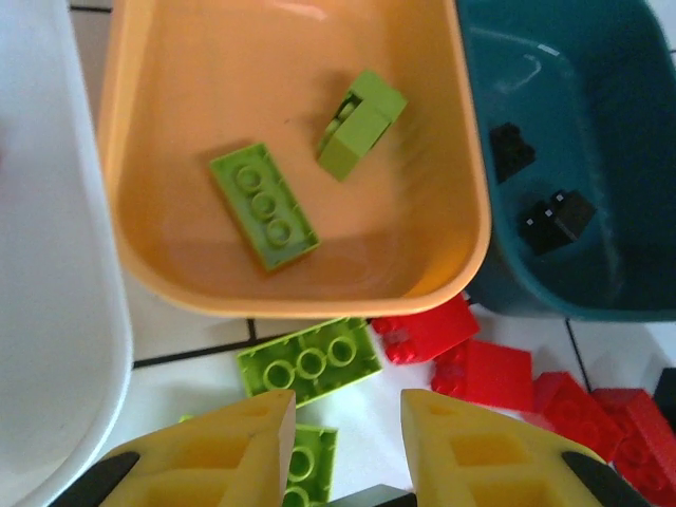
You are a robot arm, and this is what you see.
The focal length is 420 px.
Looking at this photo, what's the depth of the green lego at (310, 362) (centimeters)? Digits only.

19.6

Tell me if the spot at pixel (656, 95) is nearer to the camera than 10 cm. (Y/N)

N

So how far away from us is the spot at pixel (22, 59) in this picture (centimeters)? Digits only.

20.7

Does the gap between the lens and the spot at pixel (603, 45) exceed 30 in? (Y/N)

N

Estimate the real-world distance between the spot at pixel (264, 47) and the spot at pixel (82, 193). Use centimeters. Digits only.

14.0

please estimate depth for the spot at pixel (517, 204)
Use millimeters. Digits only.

282

